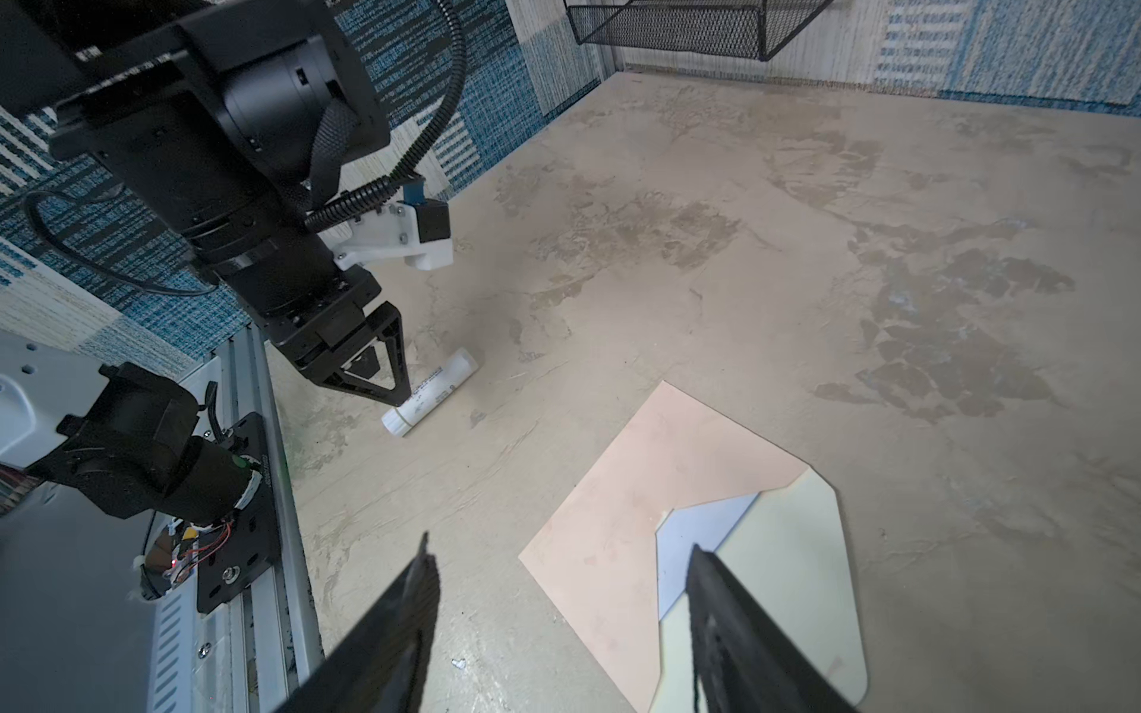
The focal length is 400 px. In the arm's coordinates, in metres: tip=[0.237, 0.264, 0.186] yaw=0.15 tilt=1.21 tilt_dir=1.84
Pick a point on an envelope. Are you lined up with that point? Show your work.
Envelope: at (642, 488)
Spot straight below the gripper: (660, 665)
Gap right in the picture ~ 0.004 m
Gap up in the picture ~ 0.091 m
Picture right, in the arm's axes = (cos(yaw), sin(yaw)) = (cos(0.15), sin(0.15)) = (0.989, 0.149)
Picture up, in the arm's axes = (-sin(yaw), cos(yaw)) = (-0.149, 0.989)
Move = gap right * picture right + gap up * picture up = 0.004 * (0.989, 0.149) + 0.091 * (-0.149, 0.989) = (-0.010, 0.091) m
Goal = tip + move = (0.237, 0.264) + (-0.010, 0.091) = (0.227, 0.355) m
Length of the move = sqrt((-0.010)**2 + 0.091**2) = 0.092 m
Lined up (within 0.02 m)? 0.092 >= 0.02, so no
